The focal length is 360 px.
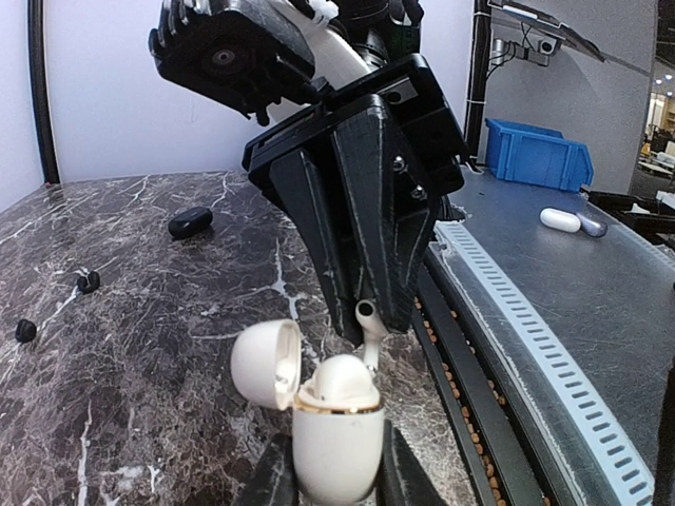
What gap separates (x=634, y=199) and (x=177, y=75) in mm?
875

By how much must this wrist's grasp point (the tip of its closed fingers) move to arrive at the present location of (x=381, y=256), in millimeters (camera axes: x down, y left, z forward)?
(-53, -15, 29)

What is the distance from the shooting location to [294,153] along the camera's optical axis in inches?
5.71

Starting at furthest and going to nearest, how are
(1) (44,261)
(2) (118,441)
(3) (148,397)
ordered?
(1) (44,261) → (3) (148,397) → (2) (118,441)

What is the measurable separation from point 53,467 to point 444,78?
86.2 cm

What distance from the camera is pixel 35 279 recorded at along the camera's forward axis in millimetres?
322

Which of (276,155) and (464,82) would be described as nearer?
(276,155)

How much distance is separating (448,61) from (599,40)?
2.250ft

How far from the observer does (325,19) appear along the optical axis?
118 mm

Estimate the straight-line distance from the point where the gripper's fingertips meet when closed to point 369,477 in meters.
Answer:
0.023

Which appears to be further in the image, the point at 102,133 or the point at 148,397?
the point at 102,133

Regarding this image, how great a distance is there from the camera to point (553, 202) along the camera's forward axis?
0.585 metres

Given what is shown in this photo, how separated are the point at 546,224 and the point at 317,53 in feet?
1.583

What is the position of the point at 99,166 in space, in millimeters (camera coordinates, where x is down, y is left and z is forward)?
(-212, 547, 729)

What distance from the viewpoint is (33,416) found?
0.176 meters

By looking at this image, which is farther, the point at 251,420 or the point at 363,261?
the point at 251,420

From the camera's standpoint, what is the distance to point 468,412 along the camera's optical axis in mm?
216

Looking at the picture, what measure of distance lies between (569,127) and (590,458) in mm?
1127

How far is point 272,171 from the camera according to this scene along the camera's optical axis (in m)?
0.152

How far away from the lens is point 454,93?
0.715 m

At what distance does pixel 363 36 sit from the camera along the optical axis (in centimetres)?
18.3

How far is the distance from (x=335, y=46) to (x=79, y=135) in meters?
0.838

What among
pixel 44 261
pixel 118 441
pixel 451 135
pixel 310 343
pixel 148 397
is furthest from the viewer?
pixel 44 261

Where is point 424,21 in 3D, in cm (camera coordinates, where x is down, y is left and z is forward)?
(-49.1, -20.2, 63.6)

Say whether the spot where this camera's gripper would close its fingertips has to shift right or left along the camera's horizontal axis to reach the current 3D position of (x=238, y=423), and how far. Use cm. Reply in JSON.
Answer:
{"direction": "left", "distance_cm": 5.8}

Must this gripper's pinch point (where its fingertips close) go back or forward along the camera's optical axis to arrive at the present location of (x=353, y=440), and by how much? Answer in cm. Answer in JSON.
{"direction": "back", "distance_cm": 2.2}

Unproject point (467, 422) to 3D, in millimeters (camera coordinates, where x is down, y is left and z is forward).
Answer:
(112, -93, 212)
